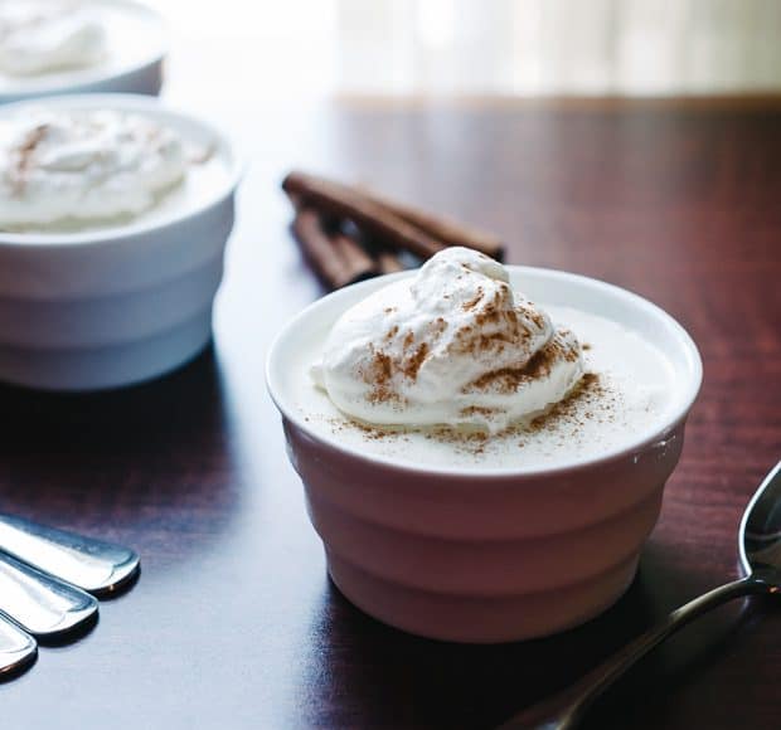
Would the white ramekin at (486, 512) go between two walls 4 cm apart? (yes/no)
no

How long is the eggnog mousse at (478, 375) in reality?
Around 8.3 cm, longest side.

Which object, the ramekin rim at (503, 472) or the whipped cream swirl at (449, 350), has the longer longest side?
the ramekin rim

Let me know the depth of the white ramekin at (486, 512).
Approximately 36.9 cm.

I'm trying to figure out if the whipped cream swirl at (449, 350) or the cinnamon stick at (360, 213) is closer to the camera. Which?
Looks like the whipped cream swirl.

